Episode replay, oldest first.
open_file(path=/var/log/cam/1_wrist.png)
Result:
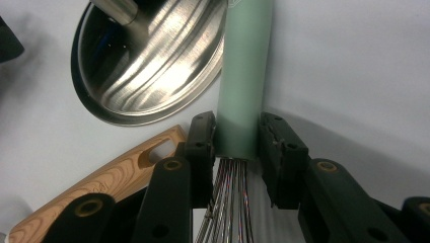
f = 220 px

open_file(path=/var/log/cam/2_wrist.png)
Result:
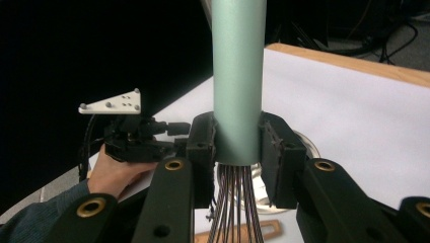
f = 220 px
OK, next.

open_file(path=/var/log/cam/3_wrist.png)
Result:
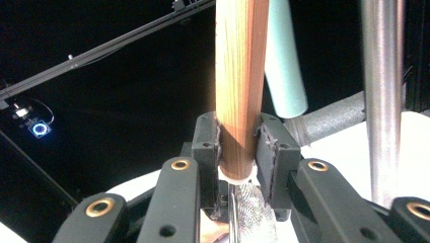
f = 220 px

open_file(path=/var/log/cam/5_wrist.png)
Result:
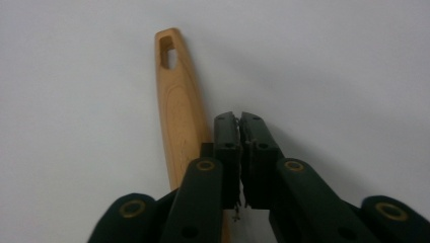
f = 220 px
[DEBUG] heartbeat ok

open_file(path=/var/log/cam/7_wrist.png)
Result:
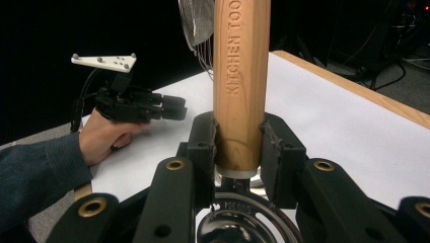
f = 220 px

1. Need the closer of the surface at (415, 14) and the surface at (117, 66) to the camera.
the surface at (117, 66)
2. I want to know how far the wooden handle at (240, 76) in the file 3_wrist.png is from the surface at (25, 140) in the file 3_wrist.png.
about 146.4 centimeters
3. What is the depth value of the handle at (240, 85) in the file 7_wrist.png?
about 9.2 centimeters
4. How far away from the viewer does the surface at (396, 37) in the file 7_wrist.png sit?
about 136.6 centimeters
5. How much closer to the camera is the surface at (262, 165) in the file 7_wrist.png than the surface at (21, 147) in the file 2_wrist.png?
93.6 centimeters
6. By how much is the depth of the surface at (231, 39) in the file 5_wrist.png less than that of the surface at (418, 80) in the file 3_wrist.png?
100.5 centimeters
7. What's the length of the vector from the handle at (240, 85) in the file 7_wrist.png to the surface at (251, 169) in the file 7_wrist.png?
about 3.8 centimeters
